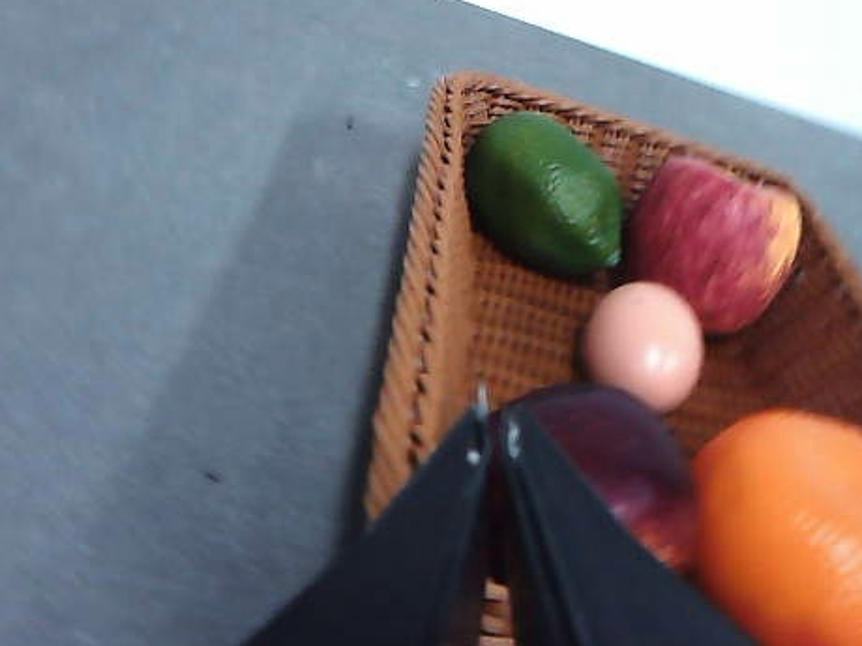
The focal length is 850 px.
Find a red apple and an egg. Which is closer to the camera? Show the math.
Red apple: pixel (714, 240), depth ≈ 34.7 cm
Egg: pixel (643, 345), depth ≈ 29.8 cm
Compare the depths: 29.8 < 34.7
Closer to the camera: egg
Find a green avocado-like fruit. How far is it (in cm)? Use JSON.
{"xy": [544, 195], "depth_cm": 35.6}
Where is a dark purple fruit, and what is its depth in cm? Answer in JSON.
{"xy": [611, 465], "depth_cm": 20.9}
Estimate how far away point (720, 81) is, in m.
0.758
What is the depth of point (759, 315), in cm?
36.9
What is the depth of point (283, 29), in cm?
54.1
